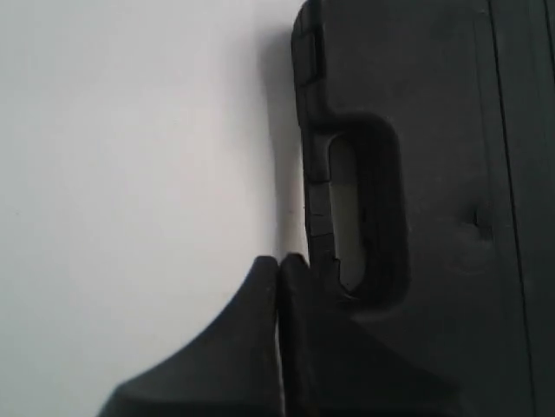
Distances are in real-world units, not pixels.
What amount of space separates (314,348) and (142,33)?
28.5cm

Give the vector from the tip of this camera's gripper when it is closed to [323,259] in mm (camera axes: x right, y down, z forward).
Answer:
(26, 9, 131)

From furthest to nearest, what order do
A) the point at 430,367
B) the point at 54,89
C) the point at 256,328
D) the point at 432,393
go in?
the point at 54,89
the point at 430,367
the point at 256,328
the point at 432,393

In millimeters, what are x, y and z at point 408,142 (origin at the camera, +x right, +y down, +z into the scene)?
(79, -28, 254)

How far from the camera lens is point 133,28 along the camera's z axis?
30.0cm

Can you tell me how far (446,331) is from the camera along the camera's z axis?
0.247 m

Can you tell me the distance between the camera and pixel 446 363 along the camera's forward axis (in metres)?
0.246

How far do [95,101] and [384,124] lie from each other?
0.192 meters

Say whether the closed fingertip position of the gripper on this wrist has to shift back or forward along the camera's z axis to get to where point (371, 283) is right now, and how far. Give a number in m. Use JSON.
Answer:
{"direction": "forward", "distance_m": 0.146}

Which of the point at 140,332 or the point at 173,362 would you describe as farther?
the point at 140,332

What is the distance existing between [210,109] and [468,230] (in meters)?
0.185

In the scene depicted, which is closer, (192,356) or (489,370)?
(192,356)

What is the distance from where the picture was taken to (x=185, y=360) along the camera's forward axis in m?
0.066

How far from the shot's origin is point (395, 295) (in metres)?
0.248

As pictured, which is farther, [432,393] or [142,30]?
[142,30]

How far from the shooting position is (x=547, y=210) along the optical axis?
0.871 ft

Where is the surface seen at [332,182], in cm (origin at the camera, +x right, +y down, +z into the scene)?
(3.7, -0.4, 28.2)

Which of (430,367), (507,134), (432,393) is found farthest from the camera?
(507,134)

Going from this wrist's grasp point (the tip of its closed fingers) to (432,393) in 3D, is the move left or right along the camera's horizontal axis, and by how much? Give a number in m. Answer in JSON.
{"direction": "right", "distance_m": 0.018}

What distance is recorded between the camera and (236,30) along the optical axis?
0.310 meters

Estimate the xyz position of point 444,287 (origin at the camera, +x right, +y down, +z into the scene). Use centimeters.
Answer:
(9.7, 5.6, 24.8)

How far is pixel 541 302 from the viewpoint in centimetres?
25.9

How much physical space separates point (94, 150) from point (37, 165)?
0.037 meters

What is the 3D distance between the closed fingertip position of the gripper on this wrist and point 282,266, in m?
0.017

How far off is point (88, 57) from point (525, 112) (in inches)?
11.34

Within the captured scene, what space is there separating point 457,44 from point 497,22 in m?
0.033

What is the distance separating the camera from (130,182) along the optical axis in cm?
28.9
